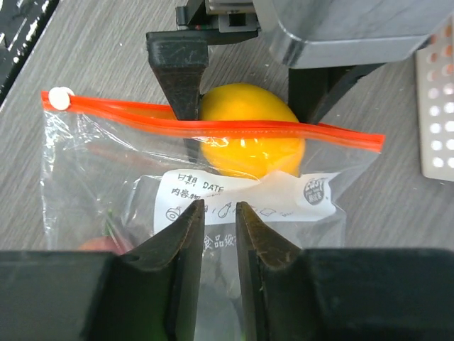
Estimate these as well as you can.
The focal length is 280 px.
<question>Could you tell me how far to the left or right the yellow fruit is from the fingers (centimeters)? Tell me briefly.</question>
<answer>Maybe 1.4 centimeters right.</answer>
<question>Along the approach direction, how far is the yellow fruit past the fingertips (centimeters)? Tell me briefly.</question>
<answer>Estimated 3.8 centimeters.</answer>
